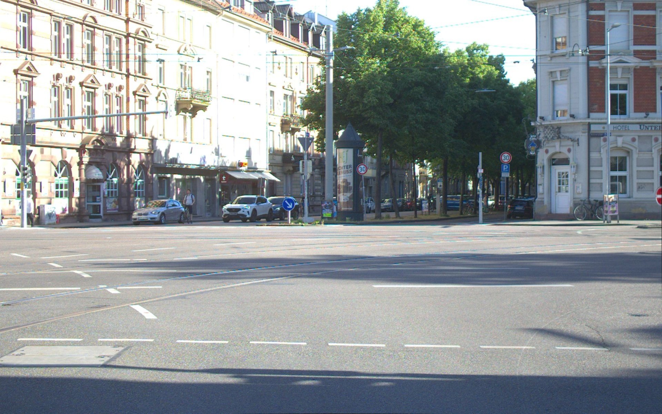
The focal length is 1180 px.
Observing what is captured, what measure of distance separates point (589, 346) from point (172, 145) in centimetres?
6799

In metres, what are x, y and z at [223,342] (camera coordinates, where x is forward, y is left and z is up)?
(10.90, 0.97, -1.28)

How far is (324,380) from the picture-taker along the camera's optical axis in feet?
29.6

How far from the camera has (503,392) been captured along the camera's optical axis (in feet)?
28.5

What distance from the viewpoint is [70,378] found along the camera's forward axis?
8813 millimetres

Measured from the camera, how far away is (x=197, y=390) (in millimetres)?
8466

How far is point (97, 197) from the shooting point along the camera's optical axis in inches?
2739

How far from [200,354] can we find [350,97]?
2323 inches

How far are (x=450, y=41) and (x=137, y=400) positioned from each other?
64525 millimetres

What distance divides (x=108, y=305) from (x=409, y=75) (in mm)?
55560

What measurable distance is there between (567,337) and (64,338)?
4.92 metres

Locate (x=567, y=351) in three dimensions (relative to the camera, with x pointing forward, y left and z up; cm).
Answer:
(1082, -219, -135)

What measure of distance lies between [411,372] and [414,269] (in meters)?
10.5

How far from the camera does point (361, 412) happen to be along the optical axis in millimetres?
7794

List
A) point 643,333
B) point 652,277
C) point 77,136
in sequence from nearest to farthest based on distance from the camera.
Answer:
1. point 643,333
2. point 652,277
3. point 77,136

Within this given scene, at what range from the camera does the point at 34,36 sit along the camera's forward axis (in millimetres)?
61922

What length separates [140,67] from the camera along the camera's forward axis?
242 feet

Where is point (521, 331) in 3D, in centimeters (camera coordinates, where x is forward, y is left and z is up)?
(1221, -199, -132)

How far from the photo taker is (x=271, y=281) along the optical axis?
57.7ft

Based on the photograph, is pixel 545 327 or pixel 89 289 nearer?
pixel 545 327

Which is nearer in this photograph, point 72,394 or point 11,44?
point 72,394

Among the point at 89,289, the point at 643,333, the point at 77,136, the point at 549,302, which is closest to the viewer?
the point at 643,333

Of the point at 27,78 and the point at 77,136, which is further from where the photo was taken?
the point at 77,136
